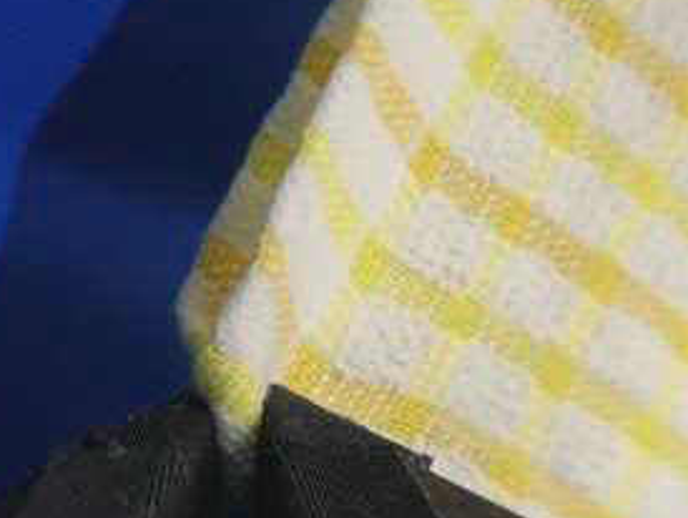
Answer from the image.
Point column 124, row 159 has a depth from the camera of 206mm.
Between point column 227, row 468 and point column 684, row 184, the object deeper in the scene is point column 684, row 184.
Point column 64, row 408 is at a depth of 192mm.
